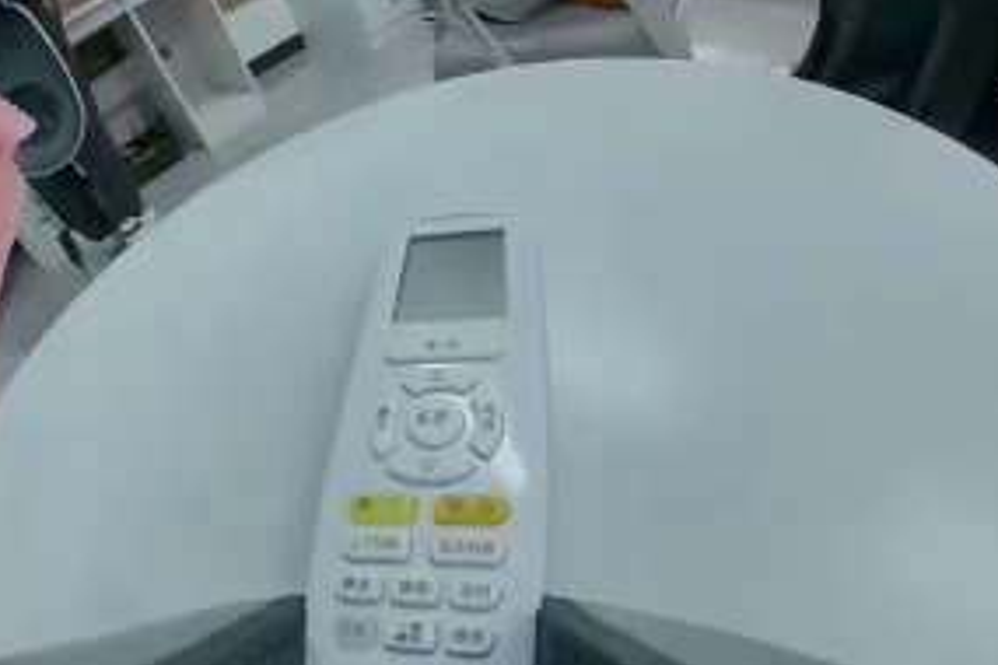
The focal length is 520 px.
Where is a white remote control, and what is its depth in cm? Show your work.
Location: (439, 477)
Opposite edges: (334, 451), (546, 474)
Size in the image = sqrt((546 - 334)^2 + (474 - 451)^2) = 213 px
Actual size ≈ 5.1 cm
Depth = focal length * actual size / size in the image = 520 * 5.1 / 213 = 12.5 cm
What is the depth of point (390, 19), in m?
2.49
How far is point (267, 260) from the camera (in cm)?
23.7
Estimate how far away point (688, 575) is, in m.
0.11
